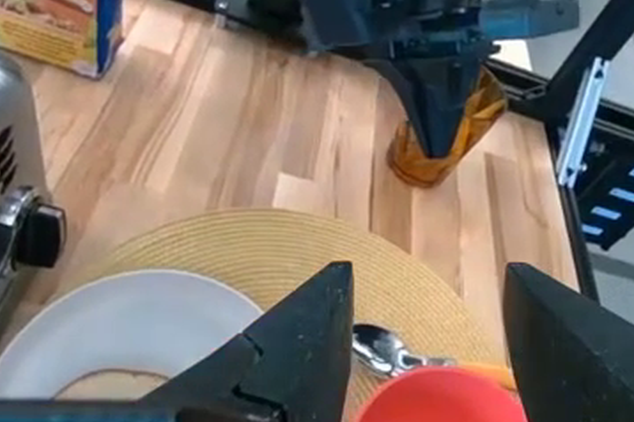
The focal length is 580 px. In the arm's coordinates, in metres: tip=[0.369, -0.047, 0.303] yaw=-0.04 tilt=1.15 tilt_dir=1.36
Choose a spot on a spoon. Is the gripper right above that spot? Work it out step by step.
Spoon: pixel (383, 353)
Going straight down, the gripper lands: below the image
Gap right in the image ≈ 0.092 m
Gap up in the image ≈ 0.150 m
Image right, in the arm's axes = (cos(yaw), sin(yaw)) = (cos(-0.04), sin(-0.04)) = (0.999, -0.040)
Image up, in the arm's axes = (-sin(yaw), cos(yaw)) = (0.040, 0.999)
Move = gap right * image right + gap up * image up = 0.092 * (0.999, -0.040) + 0.150 * (0.040, 0.999) = (0.098, 0.146) m
Goal = tip + move = (0.369, -0.047) + (0.098, 0.146) = (0.467, 0.099) m
Distance to move = sqrt(0.098^2 + 0.146^2) = 0.176 m
Lined up (within 0.02 m)? 0.176 >= 0.02, so no
